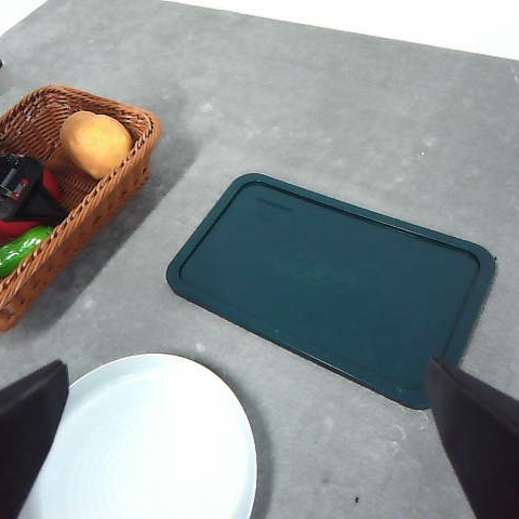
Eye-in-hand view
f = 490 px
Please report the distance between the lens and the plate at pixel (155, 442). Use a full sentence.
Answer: The plate at pixel (155, 442) lies at roughly 0.381 m from the camera.
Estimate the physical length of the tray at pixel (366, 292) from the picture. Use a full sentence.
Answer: At its longest, the tray at pixel (366, 292) measures roughly 0.269 m.
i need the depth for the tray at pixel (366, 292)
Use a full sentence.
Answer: The distance from the camera to the tray at pixel (366, 292) is 0.431 m.
